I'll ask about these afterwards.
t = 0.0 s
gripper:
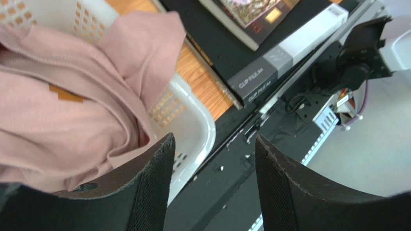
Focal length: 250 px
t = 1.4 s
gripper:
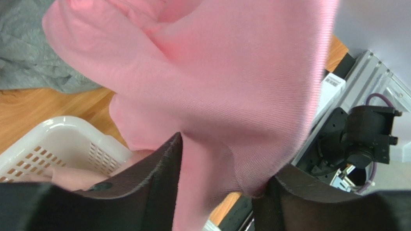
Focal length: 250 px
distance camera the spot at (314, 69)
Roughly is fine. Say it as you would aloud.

Nine centimetres

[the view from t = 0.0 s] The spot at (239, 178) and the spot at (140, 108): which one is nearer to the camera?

The spot at (140, 108)

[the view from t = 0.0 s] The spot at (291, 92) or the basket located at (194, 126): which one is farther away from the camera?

The spot at (291, 92)

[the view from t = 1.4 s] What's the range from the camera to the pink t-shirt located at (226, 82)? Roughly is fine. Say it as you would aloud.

Twelve centimetres

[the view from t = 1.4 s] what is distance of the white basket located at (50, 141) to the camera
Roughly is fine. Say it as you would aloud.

Twenty-nine centimetres

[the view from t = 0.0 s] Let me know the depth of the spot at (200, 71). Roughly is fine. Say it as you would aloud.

Forty centimetres

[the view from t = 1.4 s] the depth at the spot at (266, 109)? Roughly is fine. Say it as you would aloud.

Ten centimetres

